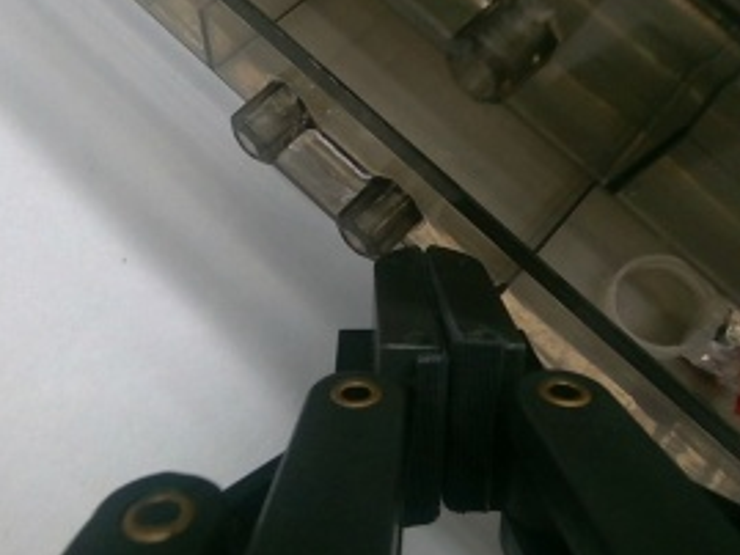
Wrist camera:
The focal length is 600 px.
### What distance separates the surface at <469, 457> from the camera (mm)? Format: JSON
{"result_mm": 72}

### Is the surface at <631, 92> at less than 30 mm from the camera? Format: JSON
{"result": false}

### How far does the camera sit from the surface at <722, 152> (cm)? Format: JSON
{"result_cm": 7}

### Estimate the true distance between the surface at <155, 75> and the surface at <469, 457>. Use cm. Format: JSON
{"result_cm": 10}

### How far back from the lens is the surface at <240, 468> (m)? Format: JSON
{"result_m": 0.10}

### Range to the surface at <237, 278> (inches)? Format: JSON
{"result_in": 4}

